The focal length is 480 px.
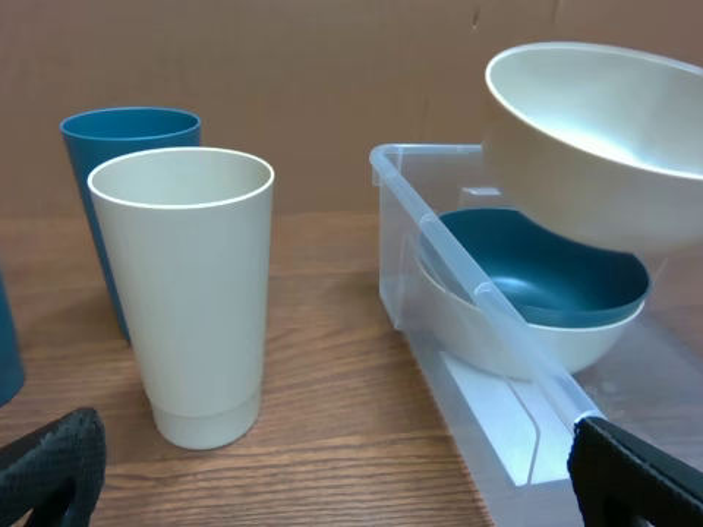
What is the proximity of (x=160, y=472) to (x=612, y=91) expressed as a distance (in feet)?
1.270

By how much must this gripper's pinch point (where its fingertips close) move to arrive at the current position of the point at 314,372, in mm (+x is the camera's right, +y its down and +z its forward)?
(-25, 48, 263)

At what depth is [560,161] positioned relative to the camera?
251 millimetres

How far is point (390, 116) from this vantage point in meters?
0.583

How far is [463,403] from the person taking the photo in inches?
11.65

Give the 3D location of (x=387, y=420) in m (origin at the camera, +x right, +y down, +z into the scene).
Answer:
(0.024, 0.107, 0.322)

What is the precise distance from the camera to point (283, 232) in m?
0.566

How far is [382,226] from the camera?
1.286 feet

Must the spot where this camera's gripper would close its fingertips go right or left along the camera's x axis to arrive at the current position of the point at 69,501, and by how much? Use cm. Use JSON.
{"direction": "left", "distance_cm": 4.7}

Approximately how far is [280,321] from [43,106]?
1.183ft

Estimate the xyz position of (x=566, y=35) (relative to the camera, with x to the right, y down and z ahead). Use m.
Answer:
(0.258, -0.275, 0.575)

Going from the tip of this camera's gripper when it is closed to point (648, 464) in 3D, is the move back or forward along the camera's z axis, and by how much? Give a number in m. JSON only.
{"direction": "back", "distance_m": 0.021}

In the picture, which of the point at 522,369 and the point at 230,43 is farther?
the point at 230,43

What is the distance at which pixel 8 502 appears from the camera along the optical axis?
0.067 m

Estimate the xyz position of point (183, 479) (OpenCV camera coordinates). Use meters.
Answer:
(-0.098, 0.126, 0.273)

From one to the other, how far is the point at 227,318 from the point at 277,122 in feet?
1.220

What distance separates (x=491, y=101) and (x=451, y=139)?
33.8 centimetres

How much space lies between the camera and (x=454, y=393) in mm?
308

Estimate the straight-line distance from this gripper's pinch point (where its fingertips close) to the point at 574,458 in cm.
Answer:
4.8

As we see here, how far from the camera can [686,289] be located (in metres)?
0.412

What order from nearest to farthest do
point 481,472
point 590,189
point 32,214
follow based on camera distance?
point 590,189, point 481,472, point 32,214

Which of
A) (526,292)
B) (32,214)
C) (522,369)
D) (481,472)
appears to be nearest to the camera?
(522,369)

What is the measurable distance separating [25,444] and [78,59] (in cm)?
53.4

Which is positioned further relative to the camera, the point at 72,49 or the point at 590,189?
the point at 72,49

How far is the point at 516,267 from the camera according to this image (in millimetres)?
434

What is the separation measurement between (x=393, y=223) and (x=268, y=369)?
0.481 ft

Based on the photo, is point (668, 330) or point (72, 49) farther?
point (72, 49)
